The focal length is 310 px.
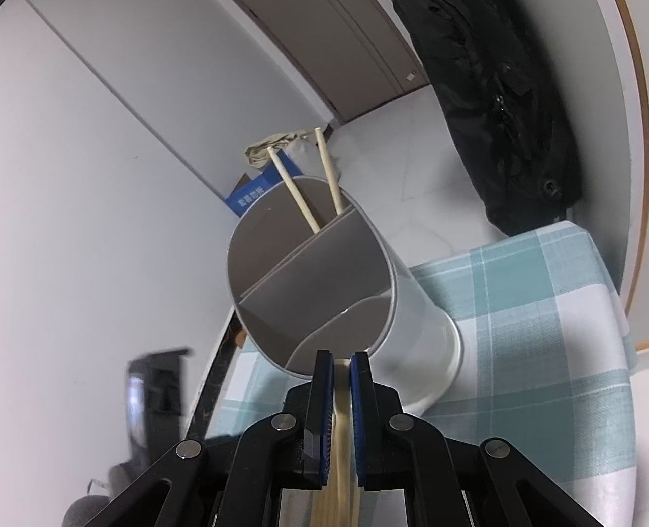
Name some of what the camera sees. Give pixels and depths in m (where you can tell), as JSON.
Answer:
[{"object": "holder", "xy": [315, 279], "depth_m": 0.213}, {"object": "black bag", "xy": [494, 82], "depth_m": 0.239}, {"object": "tablecloth", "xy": [536, 348], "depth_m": 0.188}, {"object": "chopstick", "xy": [341, 437]}]

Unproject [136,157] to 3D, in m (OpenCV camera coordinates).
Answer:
(-0.808, -0.458, 1.098)

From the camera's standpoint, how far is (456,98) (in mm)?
279

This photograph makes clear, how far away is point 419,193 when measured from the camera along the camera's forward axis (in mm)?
1153

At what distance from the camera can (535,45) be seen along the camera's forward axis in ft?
0.708

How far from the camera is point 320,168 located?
1.577 meters

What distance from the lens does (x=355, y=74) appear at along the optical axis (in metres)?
2.094

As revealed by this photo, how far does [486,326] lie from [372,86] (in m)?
2.417

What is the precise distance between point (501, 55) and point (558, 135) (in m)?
0.117

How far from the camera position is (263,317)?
0.715 feet

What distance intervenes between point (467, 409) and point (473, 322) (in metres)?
0.078

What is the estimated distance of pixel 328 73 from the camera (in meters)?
2.141

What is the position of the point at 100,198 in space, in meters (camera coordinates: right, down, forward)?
(-0.865, -0.261, 0.950)

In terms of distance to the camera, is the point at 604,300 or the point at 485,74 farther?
the point at 485,74

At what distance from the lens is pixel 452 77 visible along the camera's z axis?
0.260m

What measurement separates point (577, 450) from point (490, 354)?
0.354ft

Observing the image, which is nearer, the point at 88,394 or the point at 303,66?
the point at 88,394

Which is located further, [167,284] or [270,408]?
[167,284]
